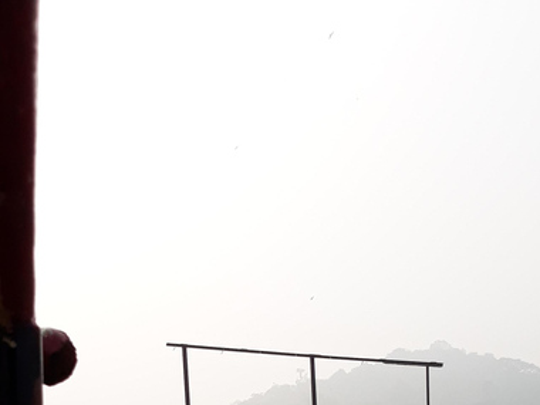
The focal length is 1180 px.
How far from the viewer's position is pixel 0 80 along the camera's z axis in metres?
1.17

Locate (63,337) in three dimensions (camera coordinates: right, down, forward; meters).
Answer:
(-0.26, 0.17, 1.51)

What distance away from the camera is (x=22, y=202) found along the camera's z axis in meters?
1.29

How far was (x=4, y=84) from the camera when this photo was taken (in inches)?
46.3

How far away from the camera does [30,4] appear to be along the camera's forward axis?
1104mm

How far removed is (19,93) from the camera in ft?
3.89

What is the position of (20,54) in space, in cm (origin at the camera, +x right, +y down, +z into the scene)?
(-24, -14, 115)

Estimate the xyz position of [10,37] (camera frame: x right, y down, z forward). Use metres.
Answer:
(-0.25, -0.16, 1.13)

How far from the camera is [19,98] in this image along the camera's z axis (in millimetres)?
1190

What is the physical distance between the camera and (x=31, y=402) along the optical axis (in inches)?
56.1

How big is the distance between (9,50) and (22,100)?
7cm

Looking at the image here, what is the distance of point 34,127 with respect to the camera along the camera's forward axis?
122 cm

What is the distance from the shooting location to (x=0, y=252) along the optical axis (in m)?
1.34
